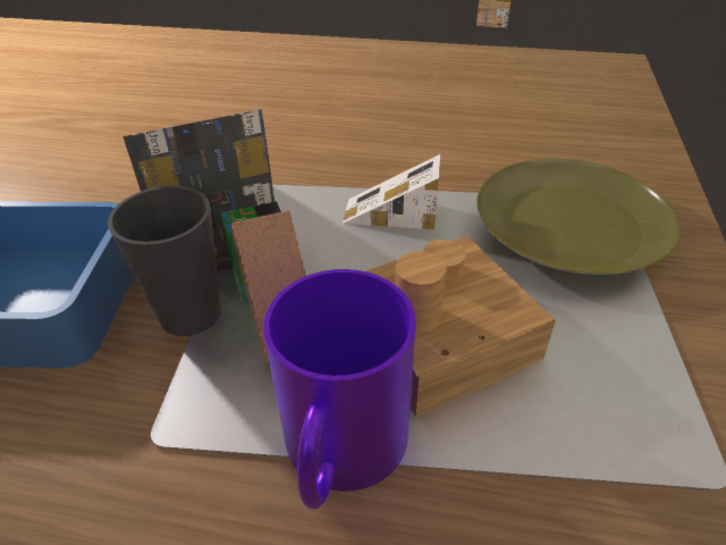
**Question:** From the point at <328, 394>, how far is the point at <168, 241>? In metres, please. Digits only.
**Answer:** 0.170

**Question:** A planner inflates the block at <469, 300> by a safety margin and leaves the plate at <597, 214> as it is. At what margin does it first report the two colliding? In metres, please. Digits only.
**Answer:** 0.038

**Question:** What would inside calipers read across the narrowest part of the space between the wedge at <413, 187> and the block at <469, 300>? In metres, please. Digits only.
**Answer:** 0.068

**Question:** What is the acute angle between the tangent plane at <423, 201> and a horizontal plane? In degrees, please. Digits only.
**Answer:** 90

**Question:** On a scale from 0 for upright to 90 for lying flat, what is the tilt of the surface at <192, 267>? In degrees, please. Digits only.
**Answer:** 6

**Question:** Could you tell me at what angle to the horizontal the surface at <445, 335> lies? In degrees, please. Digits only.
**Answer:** 0

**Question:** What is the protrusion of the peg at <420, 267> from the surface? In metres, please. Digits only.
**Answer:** 0.047

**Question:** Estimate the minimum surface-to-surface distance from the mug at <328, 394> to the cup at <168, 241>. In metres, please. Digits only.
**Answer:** 0.099

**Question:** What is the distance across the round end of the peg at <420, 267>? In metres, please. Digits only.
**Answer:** 0.034

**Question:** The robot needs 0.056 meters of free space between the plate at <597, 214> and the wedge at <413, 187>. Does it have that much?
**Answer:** no

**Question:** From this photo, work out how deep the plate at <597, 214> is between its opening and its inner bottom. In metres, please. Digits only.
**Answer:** 0.017

